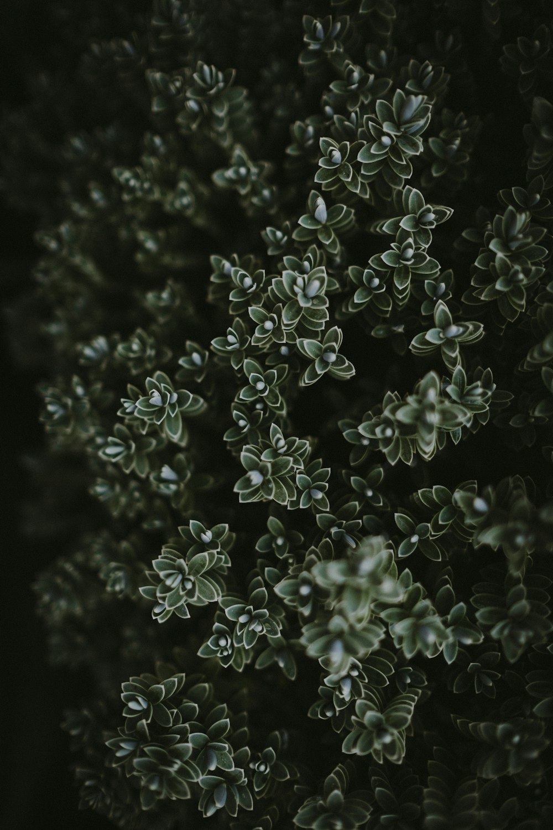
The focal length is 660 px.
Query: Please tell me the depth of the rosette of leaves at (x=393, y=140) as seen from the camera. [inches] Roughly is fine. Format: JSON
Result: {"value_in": 8}
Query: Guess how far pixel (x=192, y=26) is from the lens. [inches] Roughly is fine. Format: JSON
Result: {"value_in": 9}
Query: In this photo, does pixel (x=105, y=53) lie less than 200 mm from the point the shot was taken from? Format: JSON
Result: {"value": false}
